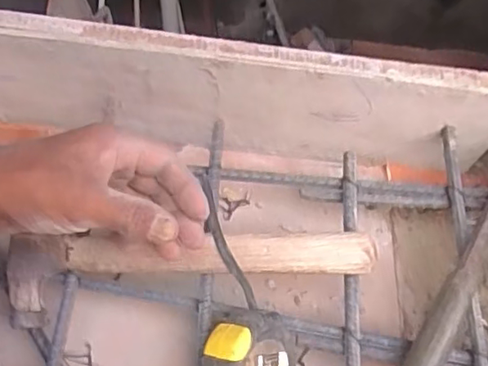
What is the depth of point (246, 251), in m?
0.447
